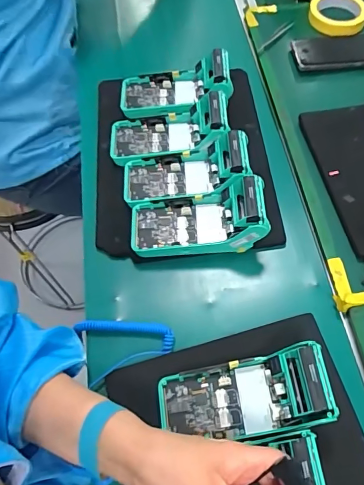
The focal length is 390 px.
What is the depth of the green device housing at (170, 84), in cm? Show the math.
Opposite edges: (120, 106), (229, 69)
Actual span ≈ 17.3 cm
Apparent span = √((229 - 120)² + (106 - 69)²) = 115 px
Distance from the camera = focal length × actual span / apparent span = 390 × 17.3 / 115 = 58.7 cm
